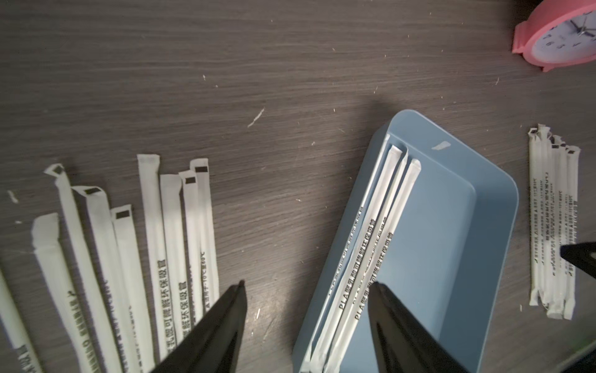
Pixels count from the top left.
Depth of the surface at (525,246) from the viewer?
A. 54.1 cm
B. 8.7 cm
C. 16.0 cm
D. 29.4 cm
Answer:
D.
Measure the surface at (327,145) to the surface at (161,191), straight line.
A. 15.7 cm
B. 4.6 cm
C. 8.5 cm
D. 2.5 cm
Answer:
A.
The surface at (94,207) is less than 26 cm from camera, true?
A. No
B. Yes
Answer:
B.
